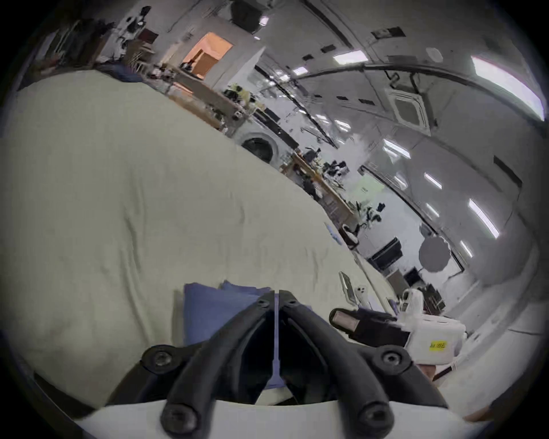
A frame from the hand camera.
Of the surface at 236,279 and the surface at 329,229, the one nearer the lens is the surface at 236,279.
The surface at 350,167 sits 6.687 metres from the camera.
Along the camera's viewing axis, the surface at 139,268 is 0.157 metres out.
